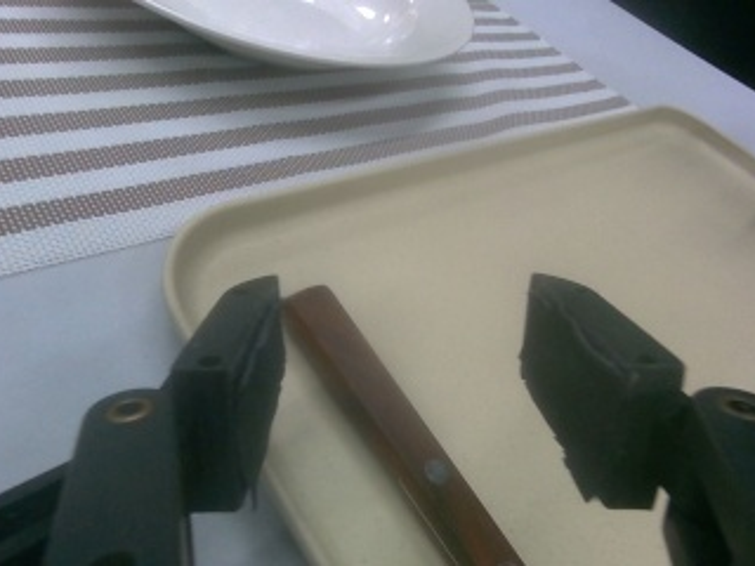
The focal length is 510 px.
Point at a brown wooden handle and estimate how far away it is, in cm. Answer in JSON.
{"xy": [366, 392], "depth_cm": 13.5}
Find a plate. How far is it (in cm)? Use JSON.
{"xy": [310, 34], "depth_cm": 27.5}
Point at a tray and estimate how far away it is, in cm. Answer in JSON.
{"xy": [624, 203], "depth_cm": 26.2}
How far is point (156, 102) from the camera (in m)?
0.206
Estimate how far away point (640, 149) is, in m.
0.311
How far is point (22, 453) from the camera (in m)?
0.113
